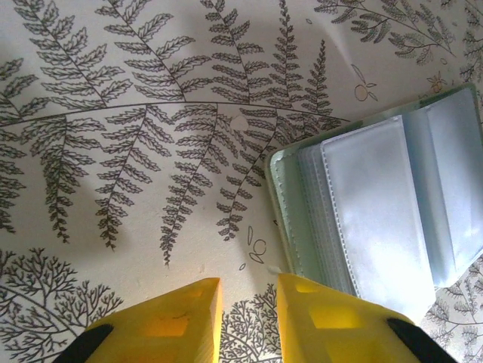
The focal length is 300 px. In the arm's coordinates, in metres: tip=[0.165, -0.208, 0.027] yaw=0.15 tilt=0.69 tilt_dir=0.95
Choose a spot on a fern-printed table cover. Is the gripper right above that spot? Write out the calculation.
Fern-printed table cover: pixel (146, 109)
Spot straight below the gripper: (229, 278)
Error right in the picture ≈ -0.028 m
Error up in the picture ≈ 0.058 m
Picture right, in the arm's axes = (cos(yaw), sin(yaw)) = (cos(0.15), sin(0.15)) = (0.989, 0.149)
Picture up, in the arm's axes = (-sin(yaw), cos(yaw)) = (-0.149, 0.989)
Move = error right × picture right + error up × picture up = -0.028 × (0.989, 0.149) + 0.058 × (-0.149, 0.989) = (-0.036, 0.053) m
New position = tip + move = (0.165, -0.208) + (-0.036, 0.053) = (0.129, -0.155) m
Length of the move = √((-0.036)² + 0.053²) = 0.064 m
Lined up (within 0.02 m)? 0.064 ≥ 0.02, so no
